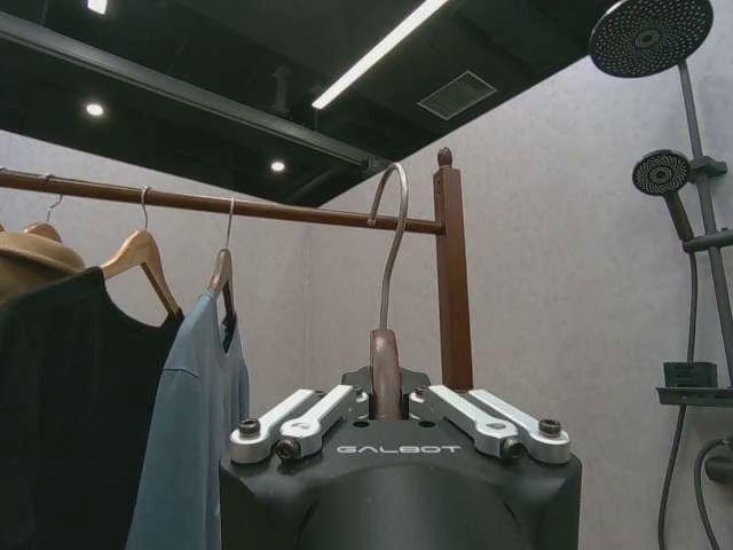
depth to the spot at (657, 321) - 117 cm
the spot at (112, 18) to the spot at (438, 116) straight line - 299 cm
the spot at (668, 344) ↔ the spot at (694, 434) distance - 22 cm
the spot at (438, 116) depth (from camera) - 445 cm
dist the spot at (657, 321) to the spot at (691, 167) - 40 cm
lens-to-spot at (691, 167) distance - 100 cm
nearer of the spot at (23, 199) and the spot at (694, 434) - the spot at (694, 434)
